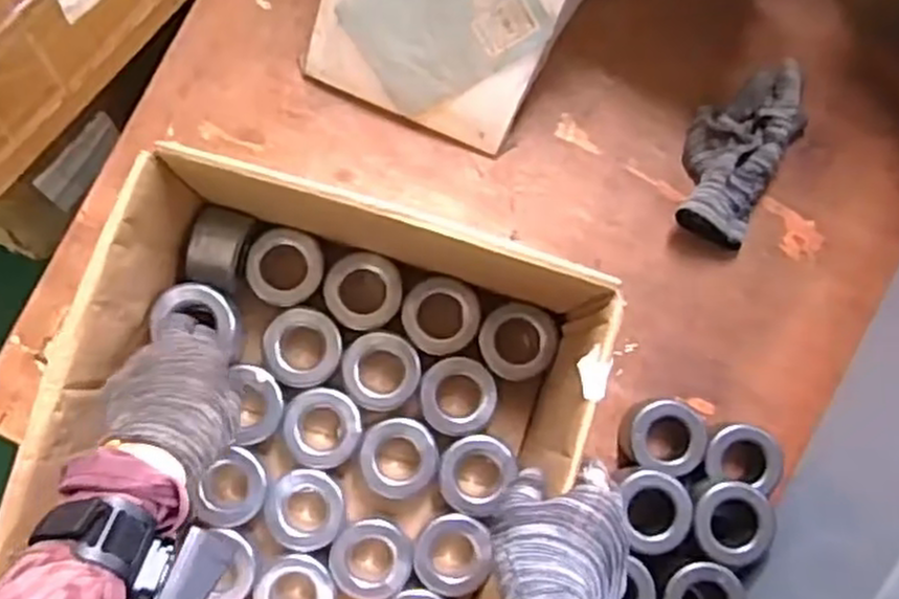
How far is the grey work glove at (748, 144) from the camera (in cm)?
64.6
